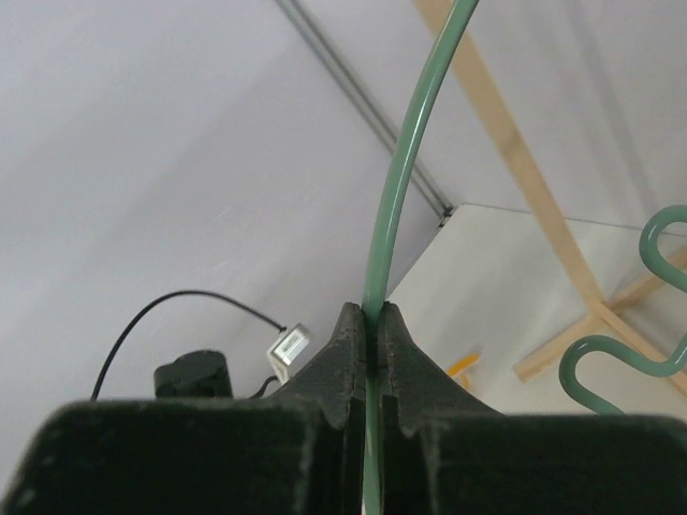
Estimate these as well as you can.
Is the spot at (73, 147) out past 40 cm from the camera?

Yes

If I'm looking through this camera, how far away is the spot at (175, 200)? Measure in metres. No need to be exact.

0.76 m

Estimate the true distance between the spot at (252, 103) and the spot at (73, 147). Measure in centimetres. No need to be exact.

27 cm

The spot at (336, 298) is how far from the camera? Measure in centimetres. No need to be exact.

95 cm

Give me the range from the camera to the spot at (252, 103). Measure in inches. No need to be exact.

31 in

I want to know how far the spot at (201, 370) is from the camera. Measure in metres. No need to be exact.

0.45 m

